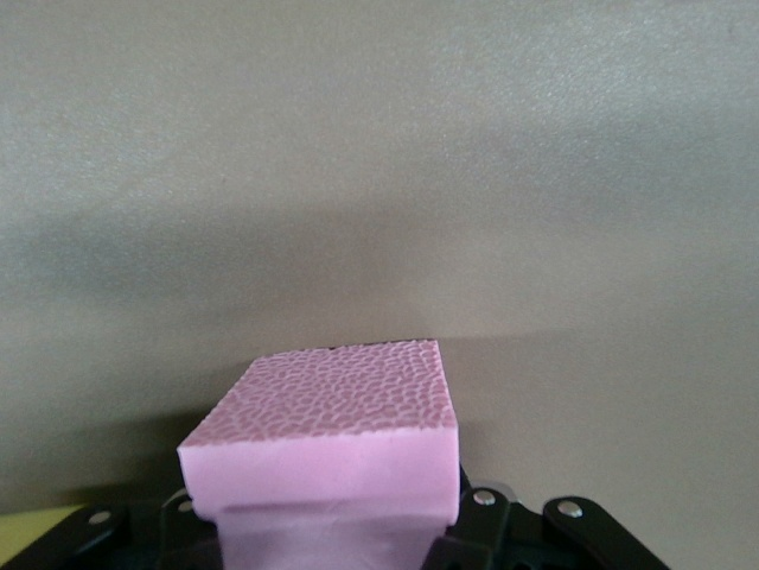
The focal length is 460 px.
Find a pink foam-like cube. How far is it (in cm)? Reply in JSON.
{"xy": [346, 428], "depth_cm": 9.5}
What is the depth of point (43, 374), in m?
0.16
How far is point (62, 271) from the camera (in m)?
0.15
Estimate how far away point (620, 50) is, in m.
0.13
